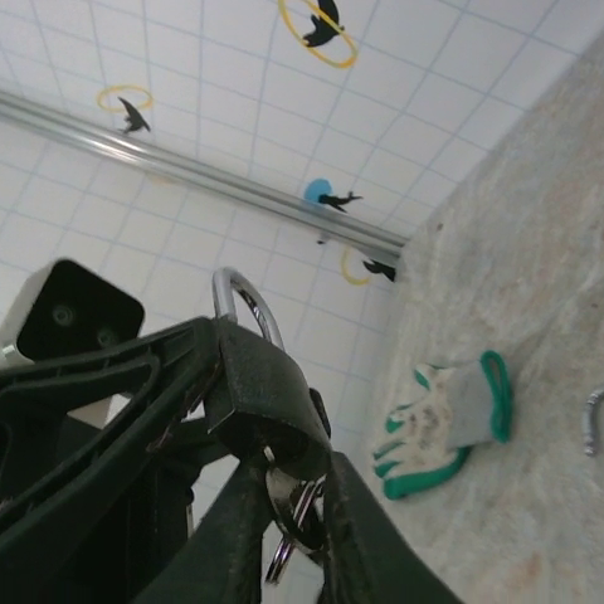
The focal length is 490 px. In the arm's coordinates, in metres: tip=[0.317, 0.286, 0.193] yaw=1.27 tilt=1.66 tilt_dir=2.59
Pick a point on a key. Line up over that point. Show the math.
Key: pixel (302, 505)
Going straight down, the gripper lands at: (293, 482)
Error right in the picture ≈ -0.006 m
Error up in the picture ≈ 0.002 m
Picture right, in the arm's axes = (cos(yaw), sin(yaw)) = (cos(1.27), sin(1.27)) = (0.296, 0.955)
Picture up, in the arm's axes = (-sin(yaw), cos(yaw)) = (-0.955, 0.296)
Move = error right * picture right + error up * picture up = -0.006 * (0.296, 0.955) + 0.002 * (-0.955, 0.296) = (-0.004, -0.005) m
Target = tip + move = (0.317, 0.286) + (-0.004, -0.005) = (0.313, 0.281) m
Distance to move = sqrt((-0.004)^2 + (-0.005)^2) = 0.006 m
Lined up before the move (within 0.02 m)? 0.006 < 0.02, so yes
